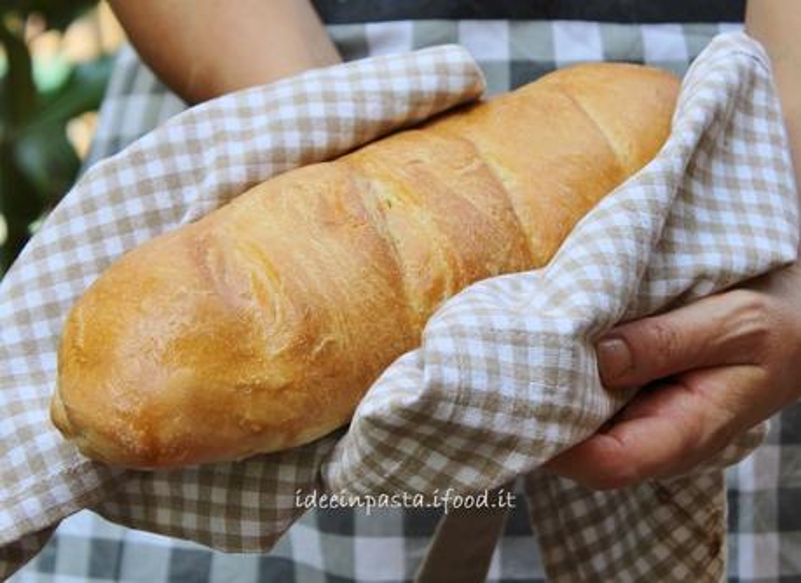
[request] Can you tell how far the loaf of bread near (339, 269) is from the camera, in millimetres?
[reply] 702 mm
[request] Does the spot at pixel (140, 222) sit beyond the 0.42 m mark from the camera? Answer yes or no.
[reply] Yes
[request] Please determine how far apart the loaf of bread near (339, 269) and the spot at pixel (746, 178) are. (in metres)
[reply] 0.194 m
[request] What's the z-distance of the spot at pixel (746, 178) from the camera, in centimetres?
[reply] 76.3 cm
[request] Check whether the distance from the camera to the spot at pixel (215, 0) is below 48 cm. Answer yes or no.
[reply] No
